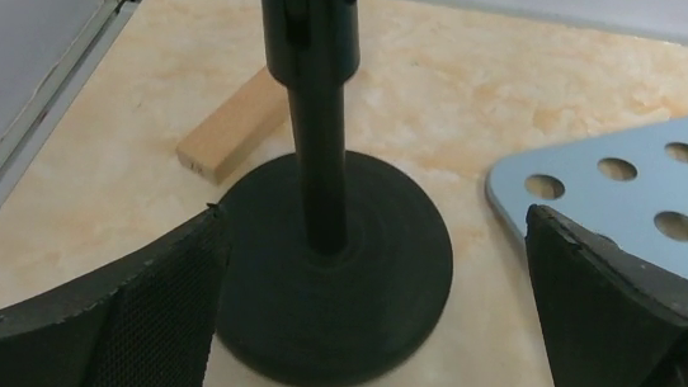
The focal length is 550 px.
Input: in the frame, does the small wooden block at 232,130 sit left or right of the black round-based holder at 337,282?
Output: left
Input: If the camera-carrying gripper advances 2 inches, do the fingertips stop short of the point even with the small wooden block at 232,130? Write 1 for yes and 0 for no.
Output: 1
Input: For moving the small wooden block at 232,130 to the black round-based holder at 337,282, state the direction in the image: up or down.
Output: down
